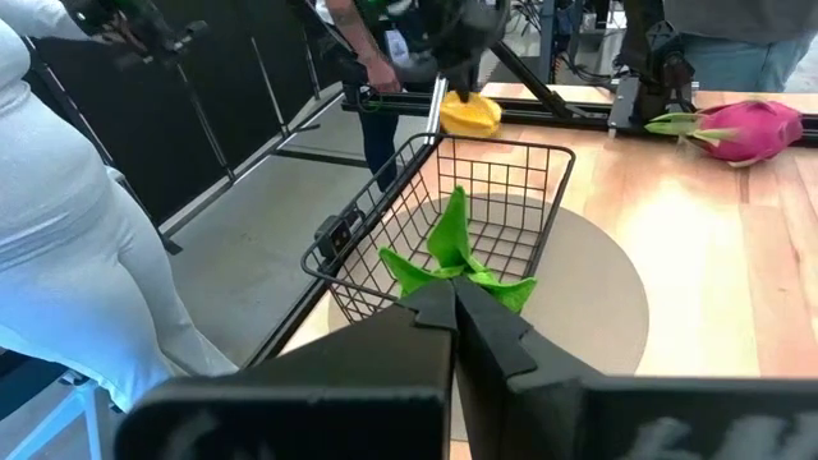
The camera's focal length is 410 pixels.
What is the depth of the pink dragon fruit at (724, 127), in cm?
61.2
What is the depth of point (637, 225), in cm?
55.6
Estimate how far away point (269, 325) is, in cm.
162.5
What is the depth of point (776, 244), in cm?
49.4
